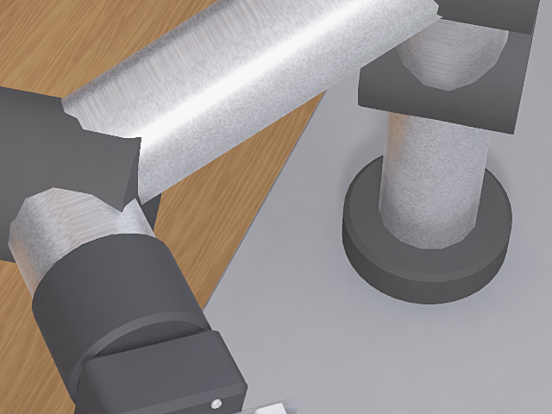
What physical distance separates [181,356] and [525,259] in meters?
0.47

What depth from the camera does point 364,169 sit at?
1.21 metres

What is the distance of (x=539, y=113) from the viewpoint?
1.29 metres

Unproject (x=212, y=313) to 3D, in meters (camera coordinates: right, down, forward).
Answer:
(-0.043, 0.073, 1.179)

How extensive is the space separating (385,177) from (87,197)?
0.35 metres

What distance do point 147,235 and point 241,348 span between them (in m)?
0.34

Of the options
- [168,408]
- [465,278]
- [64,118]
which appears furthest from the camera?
[465,278]

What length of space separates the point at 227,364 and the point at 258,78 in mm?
146

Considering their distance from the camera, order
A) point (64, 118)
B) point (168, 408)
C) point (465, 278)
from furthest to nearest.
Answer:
point (465, 278) > point (64, 118) > point (168, 408)

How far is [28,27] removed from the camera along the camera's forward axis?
246.4cm

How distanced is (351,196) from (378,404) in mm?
151

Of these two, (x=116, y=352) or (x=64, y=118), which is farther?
(x=64, y=118)

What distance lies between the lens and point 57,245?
82.6cm

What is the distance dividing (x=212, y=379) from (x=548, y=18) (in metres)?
0.65

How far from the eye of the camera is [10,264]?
2217 millimetres

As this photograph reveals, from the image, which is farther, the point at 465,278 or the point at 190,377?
the point at 465,278

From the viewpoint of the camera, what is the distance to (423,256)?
45.92 inches

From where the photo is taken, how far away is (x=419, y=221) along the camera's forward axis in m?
1.15

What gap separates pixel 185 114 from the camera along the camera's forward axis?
0.85m

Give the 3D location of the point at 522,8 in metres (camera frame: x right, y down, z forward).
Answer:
(0.120, -0.097, 0.838)

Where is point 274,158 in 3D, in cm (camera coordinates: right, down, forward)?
(-0.2, -6.6, 232.5)

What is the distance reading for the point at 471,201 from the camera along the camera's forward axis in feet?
3.75

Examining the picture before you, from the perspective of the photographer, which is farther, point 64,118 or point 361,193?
point 361,193
